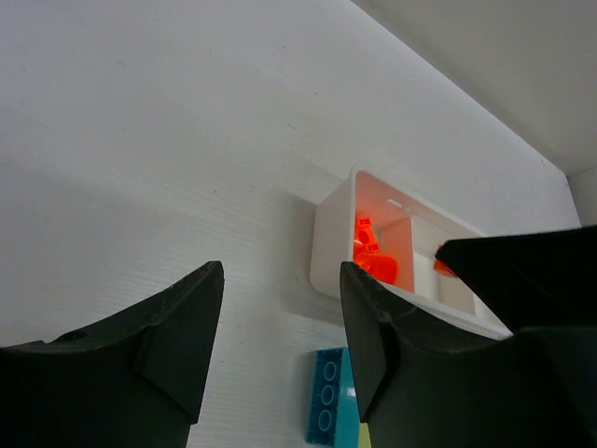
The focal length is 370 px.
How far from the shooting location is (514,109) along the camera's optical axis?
2.193 ft

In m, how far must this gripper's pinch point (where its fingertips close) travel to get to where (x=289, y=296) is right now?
0.14

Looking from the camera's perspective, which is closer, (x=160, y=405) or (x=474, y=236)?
(x=160, y=405)

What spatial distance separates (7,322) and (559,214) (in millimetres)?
818

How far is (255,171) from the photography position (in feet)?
1.00

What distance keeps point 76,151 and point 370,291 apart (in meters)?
0.21

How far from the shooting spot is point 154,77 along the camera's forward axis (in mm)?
279

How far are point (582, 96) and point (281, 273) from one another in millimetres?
668

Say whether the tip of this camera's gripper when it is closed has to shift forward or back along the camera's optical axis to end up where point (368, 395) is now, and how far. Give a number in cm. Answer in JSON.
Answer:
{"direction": "back", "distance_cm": 5.0}

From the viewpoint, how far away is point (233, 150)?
299mm

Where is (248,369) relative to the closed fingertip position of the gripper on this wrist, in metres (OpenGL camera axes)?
(-0.029, -0.078, -0.094)

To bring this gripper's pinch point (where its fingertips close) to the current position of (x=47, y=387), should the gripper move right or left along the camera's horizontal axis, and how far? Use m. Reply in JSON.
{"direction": "left", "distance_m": 0.029}

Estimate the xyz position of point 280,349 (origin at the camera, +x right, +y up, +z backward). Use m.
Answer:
(-0.015, -0.086, -0.262)

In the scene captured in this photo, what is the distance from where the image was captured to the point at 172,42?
30.1 centimetres

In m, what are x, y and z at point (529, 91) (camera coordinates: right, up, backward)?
(0.400, 0.240, -0.632)

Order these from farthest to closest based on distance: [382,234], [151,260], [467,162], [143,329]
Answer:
1. [467,162]
2. [382,234]
3. [151,260]
4. [143,329]

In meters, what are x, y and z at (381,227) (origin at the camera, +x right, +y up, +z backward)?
(0.078, 0.002, -0.353)

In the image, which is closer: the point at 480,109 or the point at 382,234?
the point at 382,234

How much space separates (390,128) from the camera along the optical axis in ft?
1.46

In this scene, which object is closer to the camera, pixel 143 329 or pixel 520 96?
pixel 143 329

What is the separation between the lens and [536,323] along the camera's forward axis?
0.17m

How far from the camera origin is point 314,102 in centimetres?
37.9

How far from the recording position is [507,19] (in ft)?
1.72

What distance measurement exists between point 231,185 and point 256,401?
0.16 m

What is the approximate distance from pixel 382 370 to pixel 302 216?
0.24 m

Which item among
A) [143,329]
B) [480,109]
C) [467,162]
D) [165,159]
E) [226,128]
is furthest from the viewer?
[480,109]

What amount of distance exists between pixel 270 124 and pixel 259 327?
18.0 cm
